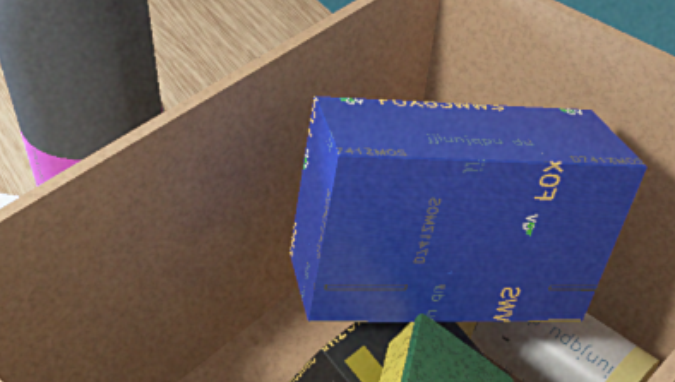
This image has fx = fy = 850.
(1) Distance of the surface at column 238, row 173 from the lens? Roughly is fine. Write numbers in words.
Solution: forty-nine centimetres
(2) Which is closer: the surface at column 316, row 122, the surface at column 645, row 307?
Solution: the surface at column 316, row 122
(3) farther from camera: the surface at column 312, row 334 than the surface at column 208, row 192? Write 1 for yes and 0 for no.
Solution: 1
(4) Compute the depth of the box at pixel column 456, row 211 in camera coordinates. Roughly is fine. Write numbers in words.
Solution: forty-two centimetres
